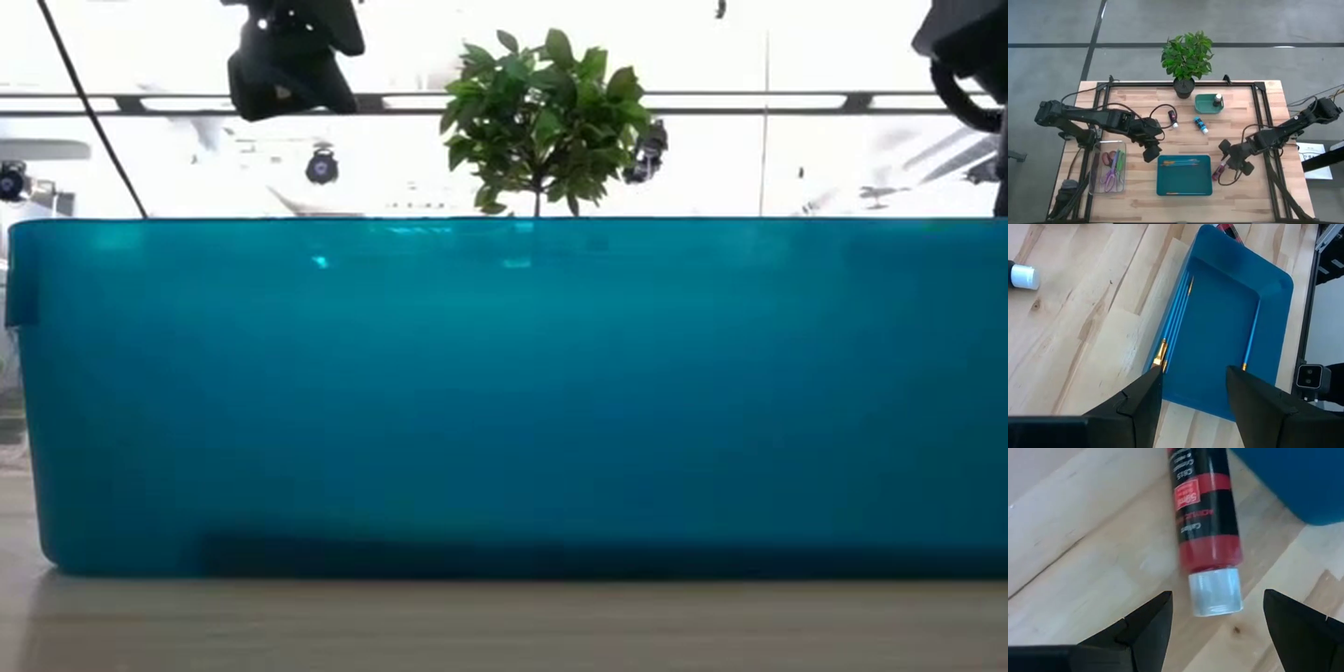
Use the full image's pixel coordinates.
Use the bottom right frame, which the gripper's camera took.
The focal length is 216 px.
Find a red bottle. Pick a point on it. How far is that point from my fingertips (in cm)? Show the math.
Where the fingertips would meet: at (1223, 602), depth ≈ 10.9 cm
Red bottle: at (1208, 527), depth ≈ 10.3 cm
Forward = object depth − fingertip depth = 10.3 − 10.9 = -0.6 cm
Right of the fingertips ≈ -0.8 cm
Down from the fingertips ≈ -3.7 cm
Distance = √(forward² + right² + down²) = √((-0.6)² + (-0.8)² + (-3.7)²) = 3.8 cm
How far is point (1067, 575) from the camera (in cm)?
11.9
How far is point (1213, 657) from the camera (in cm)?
12.7
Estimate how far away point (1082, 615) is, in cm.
11.7
